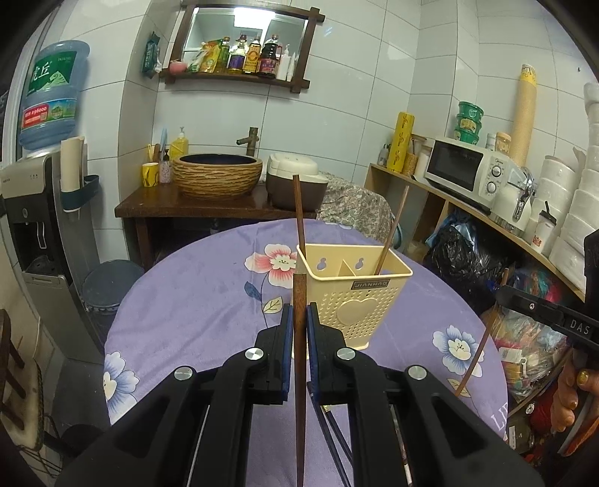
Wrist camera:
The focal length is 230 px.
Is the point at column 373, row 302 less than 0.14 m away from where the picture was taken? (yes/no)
No
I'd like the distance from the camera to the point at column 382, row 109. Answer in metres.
1.165 m or so.
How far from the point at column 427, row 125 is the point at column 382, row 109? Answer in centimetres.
That's roughly 29.8 cm.
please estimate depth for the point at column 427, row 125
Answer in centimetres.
Approximately 105.3 cm.
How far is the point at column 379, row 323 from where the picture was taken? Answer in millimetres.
Somewhere near 313 mm.
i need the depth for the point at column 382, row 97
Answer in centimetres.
112.2 cm or so.
